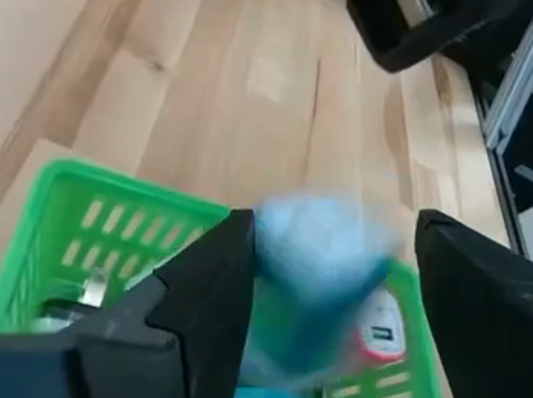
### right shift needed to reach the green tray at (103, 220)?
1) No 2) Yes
1) No

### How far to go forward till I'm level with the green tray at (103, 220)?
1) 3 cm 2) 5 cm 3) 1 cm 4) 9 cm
2) 5 cm

